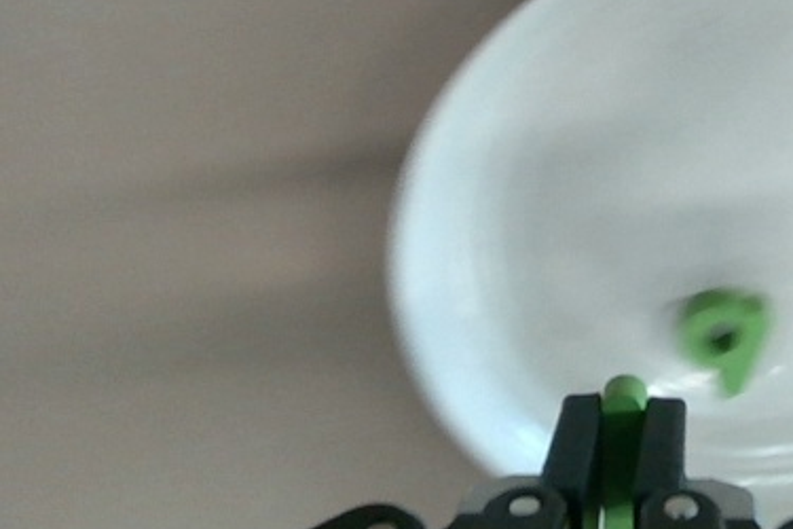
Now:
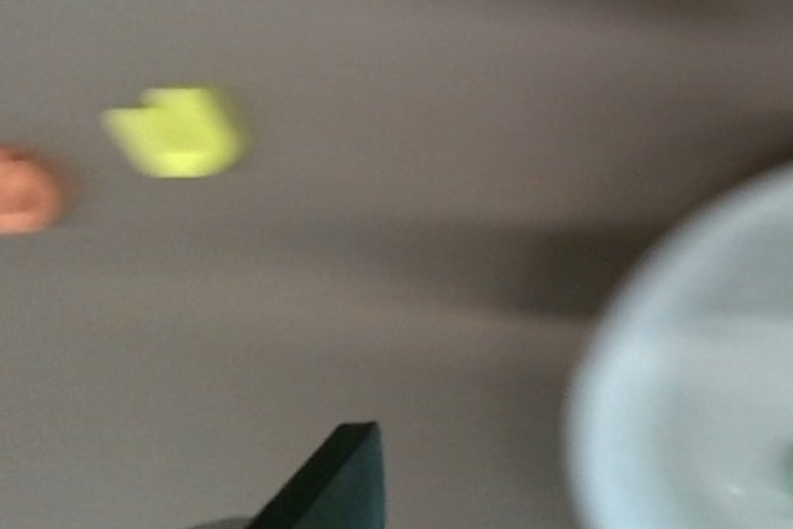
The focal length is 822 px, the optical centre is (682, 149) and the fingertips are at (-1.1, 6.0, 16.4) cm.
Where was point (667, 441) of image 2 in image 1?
[525, 340]
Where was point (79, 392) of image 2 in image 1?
out of view
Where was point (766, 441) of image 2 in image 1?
[635, 314]
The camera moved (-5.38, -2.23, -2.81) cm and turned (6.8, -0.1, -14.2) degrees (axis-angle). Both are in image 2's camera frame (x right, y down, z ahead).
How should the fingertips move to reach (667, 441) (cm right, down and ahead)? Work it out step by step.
In image 1: (525, 340)
Lens distortion: small
Without the rotation = (525, 340) rotated by (-6.8, 0.1, 14.2) degrees = (466, 399)
Disparity in x = 466 - 667 = -201 px
Pixels from centre = 466 - 682 = -216 px
Depth = (focal length * move right - pixels from centre * move ahead) / disparity = (822 * (-5.38) - (-216) * (-2.81)) / (-201) = (-4422.36 - 606.96) / (-201) = -5029.32 / (-201) = 25.0 cm
Right of the camera = (x - centre x) * depth / focal length = (667 - 682) * 25.0 / 822 = -0.5 cm
Down from the camera = (y - centre y) * depth / focal length = (441 - 149) * 25.0 / 822 = 8.9 cm
From the fingertips = (right, down, depth) - fingertips = (-0.5, 8.9, 25.0) - (-1.1, 6.0, 16.4) = (0.6, 2.9, 8.6) cm
Would closing now pinch that exact spot? no
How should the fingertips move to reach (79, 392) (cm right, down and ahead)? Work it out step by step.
In image 1: out of view, so can't triangulate
Estimated depth ≈ 27.0 cm
Right of the camera ≈ -20.1 cm
Down from the camera ≈ 8.1 cm
From the fingertips = (right, down, depth) - fingertips = (-20.1, 8.1, 27.0) - (-1.1, 6.0, 16.4) = (-19.0, 2.1, 10.6) cm
Would closing now pinch that exact spot? no
